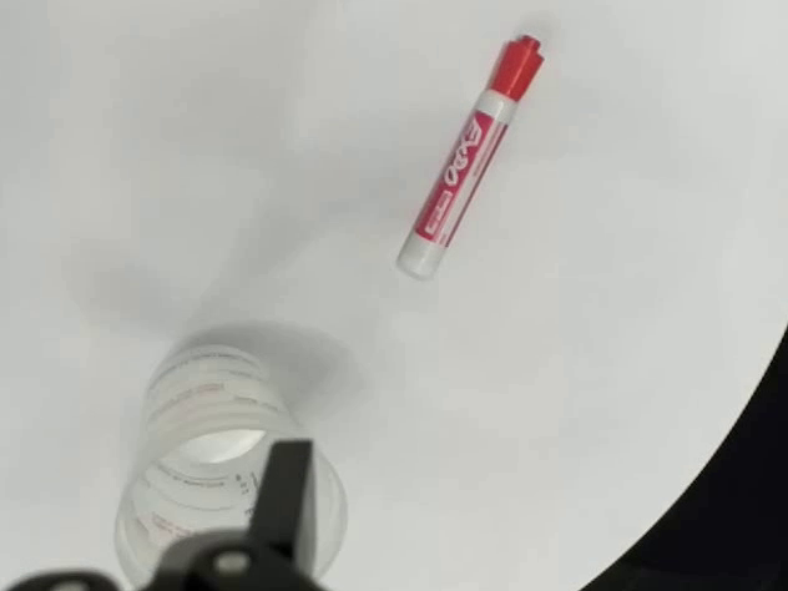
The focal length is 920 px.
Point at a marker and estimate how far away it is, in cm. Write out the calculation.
Pixel: (481, 135)
Edge pixels: (410, 275), (531, 37)
Size in the image = √((531 − 410)² + (275 − 37)²) = 267 px
Actual size ≈ 11.9 cm
Distance = focal length × actual size / size in the image = 920 × 11.9 / 267 = 41.0 cm
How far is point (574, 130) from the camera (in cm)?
44.5
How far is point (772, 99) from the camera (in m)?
0.468
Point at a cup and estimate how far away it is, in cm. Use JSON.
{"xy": [215, 415], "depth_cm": 35.9}
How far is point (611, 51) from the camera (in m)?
0.433
